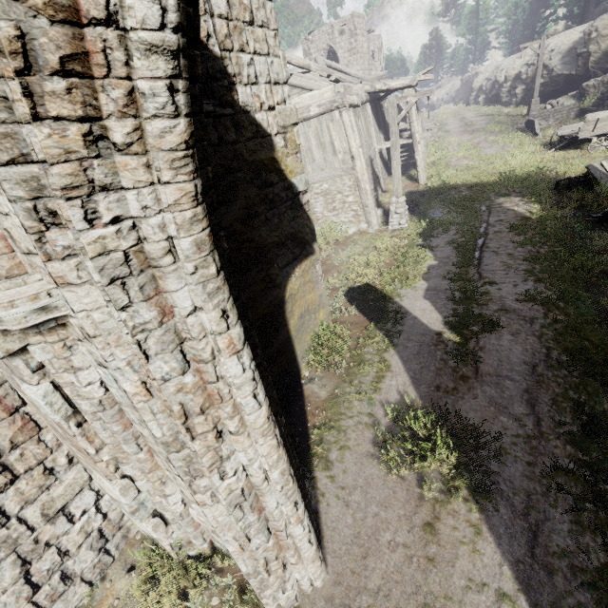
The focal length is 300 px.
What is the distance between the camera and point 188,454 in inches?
104

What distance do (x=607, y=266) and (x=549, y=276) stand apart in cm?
134

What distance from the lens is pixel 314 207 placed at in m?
14.1

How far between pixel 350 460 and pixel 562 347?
494cm

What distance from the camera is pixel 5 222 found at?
237 cm

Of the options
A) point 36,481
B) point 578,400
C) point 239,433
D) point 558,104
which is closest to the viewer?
point 239,433

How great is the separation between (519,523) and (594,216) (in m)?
10.1

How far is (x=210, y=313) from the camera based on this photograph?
6.86ft

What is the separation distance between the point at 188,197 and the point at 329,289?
8.91 m

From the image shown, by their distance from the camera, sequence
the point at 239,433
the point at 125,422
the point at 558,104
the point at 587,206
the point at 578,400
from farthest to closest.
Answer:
the point at 558,104
the point at 587,206
the point at 578,400
the point at 125,422
the point at 239,433

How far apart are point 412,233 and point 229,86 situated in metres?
9.00

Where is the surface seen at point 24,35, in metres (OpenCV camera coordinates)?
(-1.06, -1.02, 1.16)

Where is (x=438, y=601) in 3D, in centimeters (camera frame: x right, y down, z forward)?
(169, 374, 381)

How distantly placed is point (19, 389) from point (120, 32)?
166 inches

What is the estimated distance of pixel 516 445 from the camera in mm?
5008

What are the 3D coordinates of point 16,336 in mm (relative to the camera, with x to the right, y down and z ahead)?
(-2705, 308, 2861)

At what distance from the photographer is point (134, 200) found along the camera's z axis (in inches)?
65.5

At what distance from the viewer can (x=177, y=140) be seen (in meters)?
1.57

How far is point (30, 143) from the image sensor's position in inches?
56.6

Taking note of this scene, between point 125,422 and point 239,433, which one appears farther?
point 125,422

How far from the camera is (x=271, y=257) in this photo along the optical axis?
20.0 feet

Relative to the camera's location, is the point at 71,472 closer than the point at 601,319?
Yes
